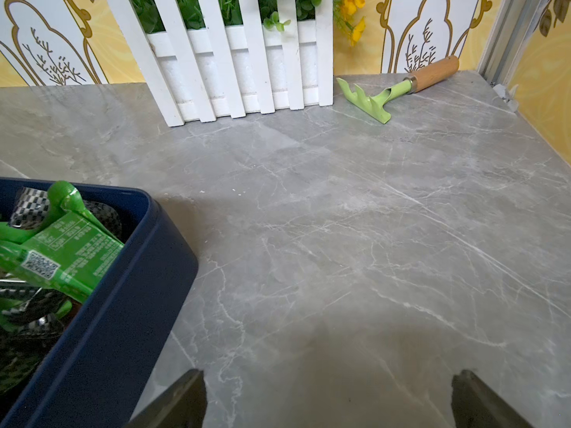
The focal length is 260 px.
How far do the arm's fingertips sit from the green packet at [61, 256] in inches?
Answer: 5.9 inches
